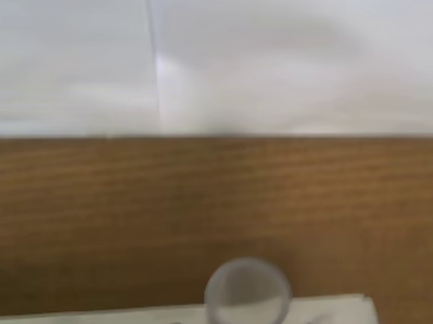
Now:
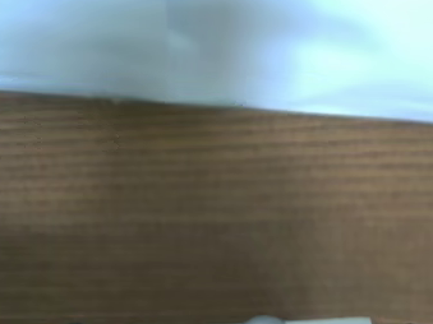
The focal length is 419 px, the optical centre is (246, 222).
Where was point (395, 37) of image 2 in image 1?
[371, 44]
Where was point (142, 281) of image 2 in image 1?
[139, 305]
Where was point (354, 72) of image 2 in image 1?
[338, 85]
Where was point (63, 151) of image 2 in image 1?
[57, 185]
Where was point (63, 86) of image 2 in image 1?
[58, 126]
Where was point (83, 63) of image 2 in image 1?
[76, 98]
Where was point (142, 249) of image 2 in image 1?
[138, 273]
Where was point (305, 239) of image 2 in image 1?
[310, 252]
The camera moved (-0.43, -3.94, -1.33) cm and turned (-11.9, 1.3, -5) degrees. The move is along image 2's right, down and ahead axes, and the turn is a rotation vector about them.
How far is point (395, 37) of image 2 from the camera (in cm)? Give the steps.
In image 1: (371, 44)
Lens distortion: small
Without the rotation = (371, 44) rotated by (11.9, -1.3, 5) degrees = (396, -55)
Parallax in y = -55 − 37 = -92 px
Pixels from centre = -55 − 222 = -277 px
Depth = (focal length × move down − pixels from centre × move ahead) ÷ parallax = (419 × (-3.94) − (-277) × (-1.33)) ÷ (-92) = (-1650.86 − 368.41) ÷ (-92) = -2019.27 ÷ (-92) = 21.9 cm
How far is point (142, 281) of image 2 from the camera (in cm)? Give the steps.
In image 1: (139, 305)
Lens distortion: small
Without the rotation = (139, 305) rotated by (11.9, -1.3, 5) degrees = (128, 207)
Parallax in y = 207 − 281 = -74 px
Pixels from centre = 207 − 222 = -15 px
Depth = (focal length × move down − pixels from centre × move ahead) ÷ parallax = (419 × (-3.94) − (-15) × (-1.33)) ÷ (-74) = (-1650.86 − 19.95) ÷ (-74) = -1670.81 ÷ (-74) = 22.6 cm
